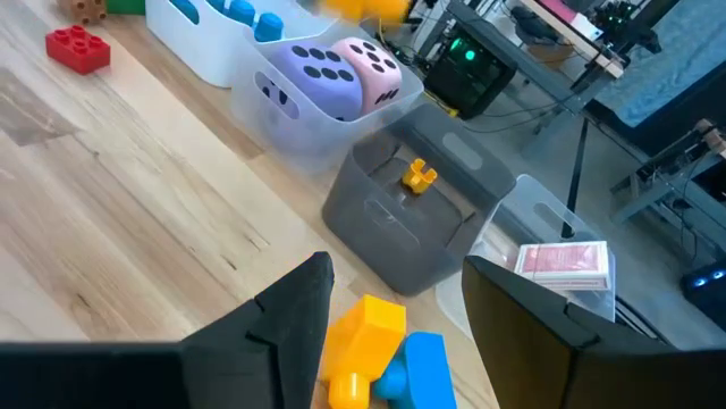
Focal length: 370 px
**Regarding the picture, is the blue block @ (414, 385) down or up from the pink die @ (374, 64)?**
down

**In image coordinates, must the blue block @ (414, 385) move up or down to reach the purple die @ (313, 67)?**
up

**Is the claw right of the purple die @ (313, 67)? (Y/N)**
Y

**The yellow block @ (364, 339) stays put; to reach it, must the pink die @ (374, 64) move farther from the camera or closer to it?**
closer

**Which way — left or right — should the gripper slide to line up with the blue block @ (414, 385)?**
right

